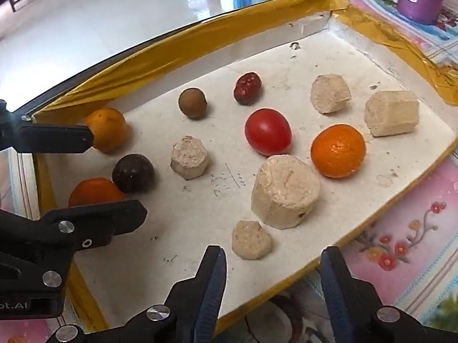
After the tomato at (268, 131) and the small beige hexagonal block at (392, 113) trade places, the tomato at (268, 131) ends up on which side of where it started in the image, left or right?
A. left
B. right
Answer: B.
Suppose a robot must pull the small beige hexagonal block at (392, 113), not push it, so it lines up with the image centre. Which side of the small beige hexagonal block at (392, 113) should the gripper hold, right or left?
A. right
B. left
Answer: B.
A person stands in front of the camera, facing it. Which of their hands, right or left, is farther from the orange at (338, 149)?
A. left
B. right
Answer: B.
Suppose the orange at (338, 149) and the red date switched positions. On which side of the orange at (338, 149) would the red date then be, right or left?
A. left
B. right
Answer: B.
